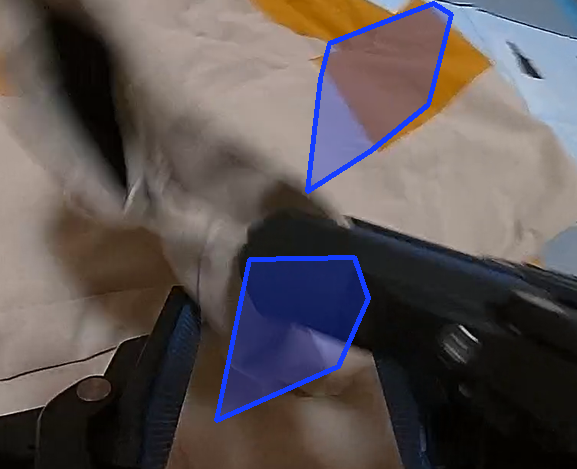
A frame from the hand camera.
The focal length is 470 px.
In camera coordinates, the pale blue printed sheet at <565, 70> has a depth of 53.7 cm.
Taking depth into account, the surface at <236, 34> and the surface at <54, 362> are 22.8 cm apart.
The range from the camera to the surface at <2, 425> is 7.3 cm.
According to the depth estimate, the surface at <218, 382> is 19.5 cm from the camera.
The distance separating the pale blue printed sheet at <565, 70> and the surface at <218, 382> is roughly 60.3 cm.
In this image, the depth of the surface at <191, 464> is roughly 17.4 cm.
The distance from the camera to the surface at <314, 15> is 33.5 cm.
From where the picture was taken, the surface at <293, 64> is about 29.9 cm away.
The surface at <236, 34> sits 29.0 cm from the camera.
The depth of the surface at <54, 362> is 17.0 cm.
